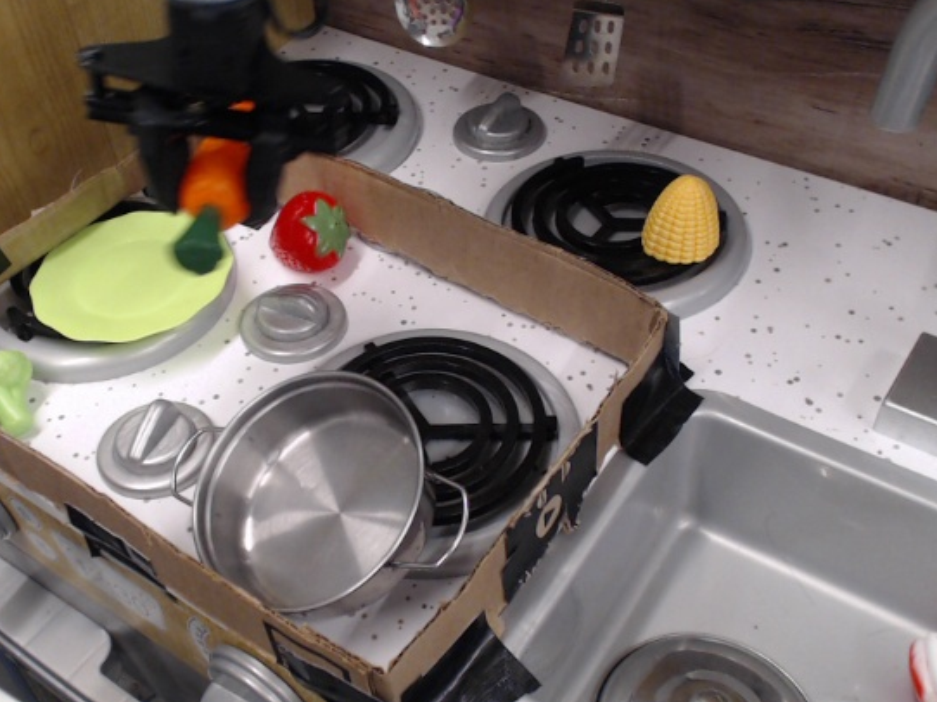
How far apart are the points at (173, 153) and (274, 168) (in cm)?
4.6
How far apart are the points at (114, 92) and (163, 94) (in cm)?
1.9
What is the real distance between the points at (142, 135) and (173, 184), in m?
0.033
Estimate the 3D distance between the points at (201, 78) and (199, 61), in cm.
0.8
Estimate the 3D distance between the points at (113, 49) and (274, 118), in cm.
6.6
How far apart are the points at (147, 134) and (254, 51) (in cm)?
5.4
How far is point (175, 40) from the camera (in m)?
0.377
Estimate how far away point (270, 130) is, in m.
0.408
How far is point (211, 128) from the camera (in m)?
0.416
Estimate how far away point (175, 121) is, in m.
0.416
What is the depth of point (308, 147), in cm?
41.8
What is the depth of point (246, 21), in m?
0.370
